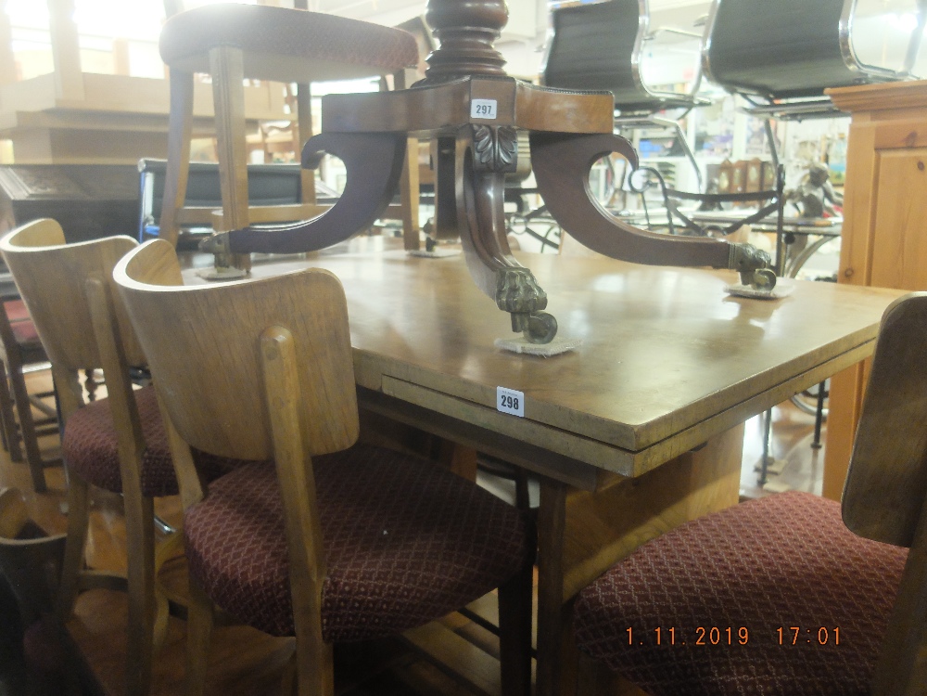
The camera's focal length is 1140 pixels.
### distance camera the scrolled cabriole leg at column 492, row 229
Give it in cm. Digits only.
159.4

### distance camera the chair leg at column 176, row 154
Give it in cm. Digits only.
235.6

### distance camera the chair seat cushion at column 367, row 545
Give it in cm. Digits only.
136.9

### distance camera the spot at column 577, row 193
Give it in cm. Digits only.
178.2

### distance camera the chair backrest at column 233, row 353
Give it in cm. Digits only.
119.8

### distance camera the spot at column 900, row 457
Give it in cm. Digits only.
101.2

